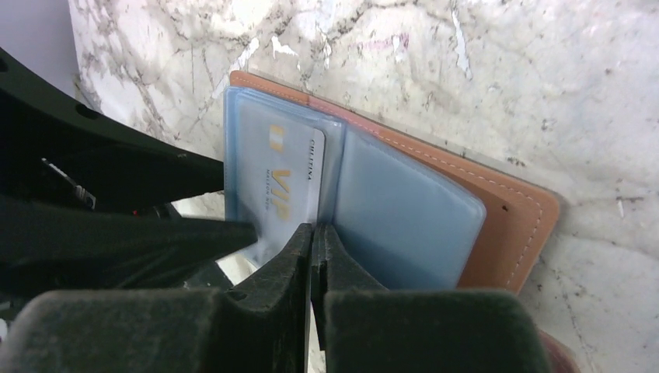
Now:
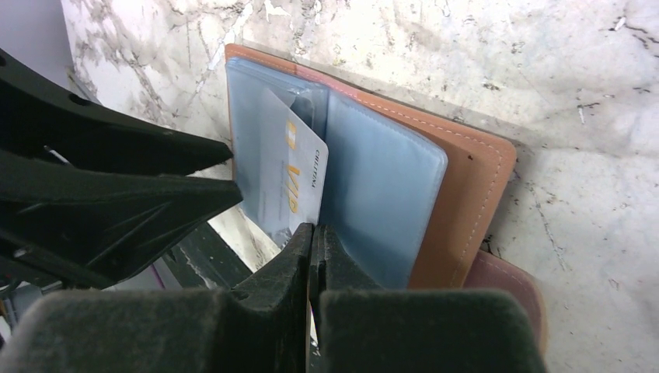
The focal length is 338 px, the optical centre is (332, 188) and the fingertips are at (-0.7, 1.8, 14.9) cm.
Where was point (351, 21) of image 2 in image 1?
[363, 70]
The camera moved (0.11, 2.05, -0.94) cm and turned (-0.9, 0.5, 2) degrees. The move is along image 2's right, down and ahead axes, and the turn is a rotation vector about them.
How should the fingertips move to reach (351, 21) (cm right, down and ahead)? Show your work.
In image 1: (363, 70)
Lens distortion: small
Without the rotation = (363, 70) rotated by (0.9, -0.5, -2) degrees = (356, 63)
Parallax in y = 63 − 21 = 42 px
Pixels from centre = 63 − 188 = -125 px
Depth = (focal length × move down − pixels from centre × move ahead) / parallax = (338 × 2.05 − (-125) × (-0.94)) / 42 = (692.9 − 117.5) / 42 = 575.4 / 42 = 13.7 cm
Right of the camera = (x − centre x) × depth / focal length = (351 − 332) × 13.7 / 338 = 0.8 cm
Down from the camera = (y − centre y) × depth / focal length = (21 − 188) × 13.7 / 338 = -6.8 cm
From the fingertips = (right, down, depth) − fingertips = (0.8, -6.8, 13.7) − (-0.7, 1.8, 14.9) = (1.5, -8.6, -1.2) cm
Between the fingers? no
